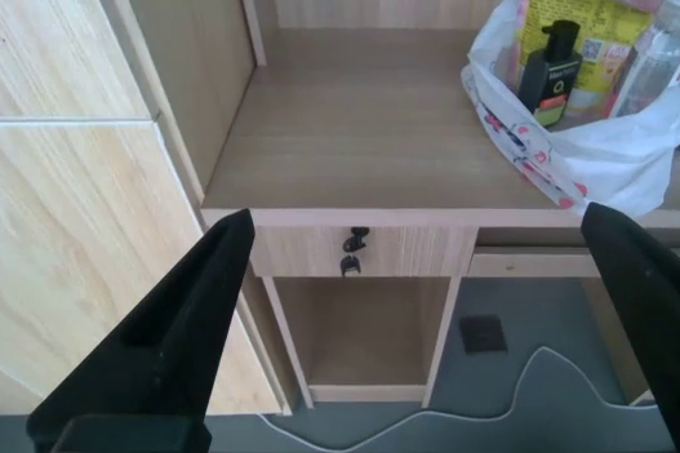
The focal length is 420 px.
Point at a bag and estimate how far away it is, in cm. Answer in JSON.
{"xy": [599, 161], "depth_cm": 36.5}
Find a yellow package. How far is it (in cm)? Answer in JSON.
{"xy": [613, 23], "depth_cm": 45.5}
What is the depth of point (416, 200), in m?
0.442
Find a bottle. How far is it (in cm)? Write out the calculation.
Location: (552, 63)
Endpoints: (526, 62), (574, 79)
Apparent size = √((574 - 526)² + (79 - 62)²) = 51 px
Physical size ≈ 5.9 cm
Depth = focal length × physical size / apparent size = 420 × 5.9 / 51 = 48.6 cm
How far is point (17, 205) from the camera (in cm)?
41.7
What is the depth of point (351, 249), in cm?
46.7
